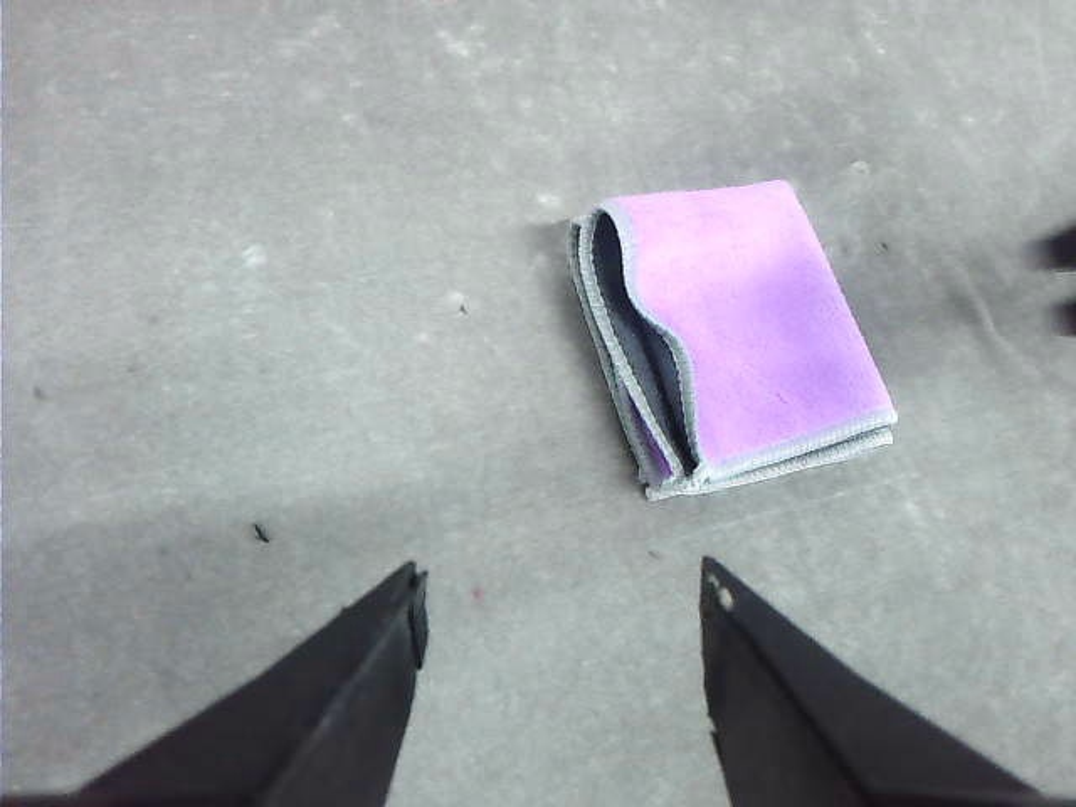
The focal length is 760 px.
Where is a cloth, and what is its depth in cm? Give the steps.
Location: (742, 374)
Endpoints: (682, 191), (777, 475)
Apparent size = √((777 - 682)² + (475 - 191)²) = 299 px
True size ≈ 12.5 cm
Depth = focal length × true size / apparent size = 760 × 12.5 / 299 = 31.8 cm
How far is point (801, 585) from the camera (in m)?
0.301
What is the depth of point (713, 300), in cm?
31.2
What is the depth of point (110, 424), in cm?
25.8
